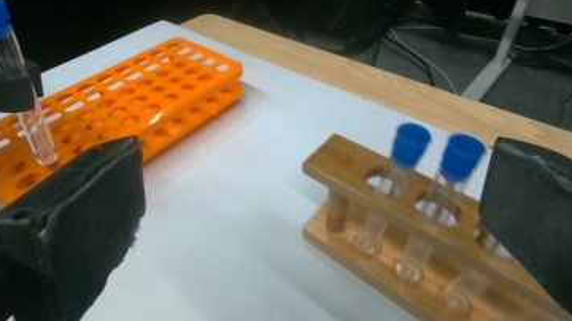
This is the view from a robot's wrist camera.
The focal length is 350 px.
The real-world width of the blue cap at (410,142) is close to 1.3 cm.
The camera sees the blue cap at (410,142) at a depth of 16.0 cm.
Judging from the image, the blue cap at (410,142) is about 2.2 cm long.
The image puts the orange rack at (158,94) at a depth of 34.2 cm.
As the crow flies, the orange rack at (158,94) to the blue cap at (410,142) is 25.9 cm.
